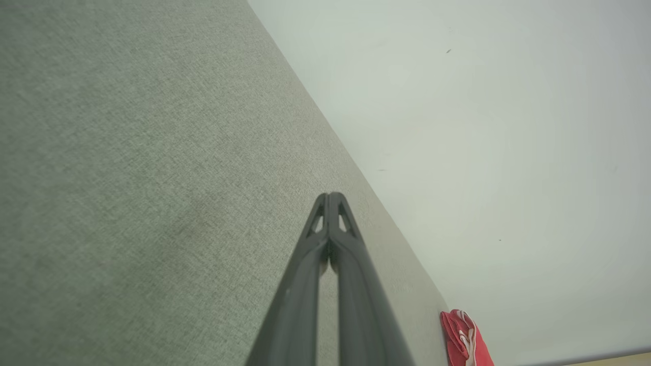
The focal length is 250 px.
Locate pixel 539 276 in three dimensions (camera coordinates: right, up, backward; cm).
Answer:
(67.7, -26.4, -73.5)

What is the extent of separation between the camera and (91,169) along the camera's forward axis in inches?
4.87

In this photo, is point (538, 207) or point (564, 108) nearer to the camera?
point (564, 108)

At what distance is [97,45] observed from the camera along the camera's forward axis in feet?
0.495

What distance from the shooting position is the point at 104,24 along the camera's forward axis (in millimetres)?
161

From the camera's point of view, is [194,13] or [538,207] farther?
[538,207]

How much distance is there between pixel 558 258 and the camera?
67.5 centimetres

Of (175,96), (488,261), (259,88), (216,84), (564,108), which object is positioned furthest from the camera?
(488,261)

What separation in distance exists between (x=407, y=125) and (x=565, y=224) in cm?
53.2

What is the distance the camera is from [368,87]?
520mm

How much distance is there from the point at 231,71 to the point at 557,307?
113.8 cm

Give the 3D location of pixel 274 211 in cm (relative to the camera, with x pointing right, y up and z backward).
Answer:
(-4.8, -1.7, -22.8)

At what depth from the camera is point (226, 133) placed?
0.719 feet

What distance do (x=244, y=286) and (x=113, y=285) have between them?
78mm

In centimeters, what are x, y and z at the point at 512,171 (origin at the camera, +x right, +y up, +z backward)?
(45.5, 5.3, -57.6)

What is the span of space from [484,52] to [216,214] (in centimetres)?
56.3

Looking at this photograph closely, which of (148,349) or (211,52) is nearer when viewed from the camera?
(148,349)

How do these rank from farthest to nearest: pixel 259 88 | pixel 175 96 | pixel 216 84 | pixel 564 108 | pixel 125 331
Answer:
pixel 564 108
pixel 259 88
pixel 216 84
pixel 175 96
pixel 125 331

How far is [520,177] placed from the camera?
0.582 meters

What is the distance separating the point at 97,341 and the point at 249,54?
342mm

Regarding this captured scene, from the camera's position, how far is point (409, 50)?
0.475m

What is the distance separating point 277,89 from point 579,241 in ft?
2.843

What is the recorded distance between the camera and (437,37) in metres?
0.459
